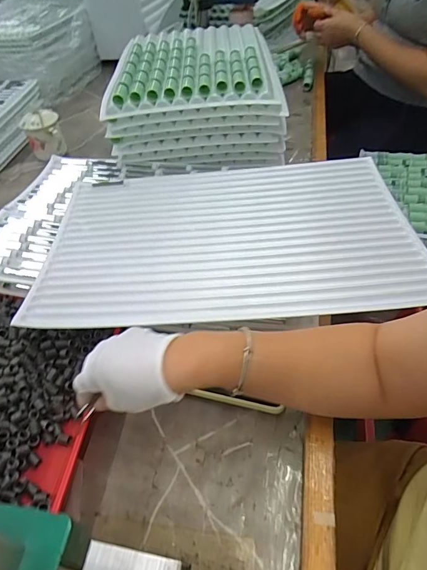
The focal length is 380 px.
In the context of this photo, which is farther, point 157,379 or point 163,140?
point 163,140

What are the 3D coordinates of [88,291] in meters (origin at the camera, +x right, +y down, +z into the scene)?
(-0.154, 0.008, 0.468)

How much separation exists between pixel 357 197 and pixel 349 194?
14mm

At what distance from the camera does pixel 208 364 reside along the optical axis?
0.347 m

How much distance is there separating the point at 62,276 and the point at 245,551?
36.9 centimetres

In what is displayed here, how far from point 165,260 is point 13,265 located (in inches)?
8.59

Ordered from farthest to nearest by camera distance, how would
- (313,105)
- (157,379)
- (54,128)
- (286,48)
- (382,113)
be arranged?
(286,48), (382,113), (313,105), (54,128), (157,379)

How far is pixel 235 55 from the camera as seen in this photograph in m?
0.736

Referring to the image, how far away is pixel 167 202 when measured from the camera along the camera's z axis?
59.7 centimetres

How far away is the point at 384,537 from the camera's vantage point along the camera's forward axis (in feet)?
1.343

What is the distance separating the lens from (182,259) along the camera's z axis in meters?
0.504

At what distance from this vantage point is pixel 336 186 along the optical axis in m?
0.593

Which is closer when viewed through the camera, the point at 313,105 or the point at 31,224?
the point at 31,224

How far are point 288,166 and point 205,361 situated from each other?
413 millimetres

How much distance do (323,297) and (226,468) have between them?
21.6 cm

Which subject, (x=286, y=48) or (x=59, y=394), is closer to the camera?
(x=59, y=394)

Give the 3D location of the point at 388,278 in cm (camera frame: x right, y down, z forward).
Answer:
(20.7, -0.8, 45.1)

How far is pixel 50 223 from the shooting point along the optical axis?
58.9 cm

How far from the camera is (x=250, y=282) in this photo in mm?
461

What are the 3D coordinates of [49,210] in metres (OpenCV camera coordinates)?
(-0.264, -0.121, 0.609)

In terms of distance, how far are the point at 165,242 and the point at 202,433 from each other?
0.254 meters

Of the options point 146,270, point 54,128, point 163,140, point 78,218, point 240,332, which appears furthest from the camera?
point 54,128

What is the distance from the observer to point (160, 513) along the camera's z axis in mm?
391
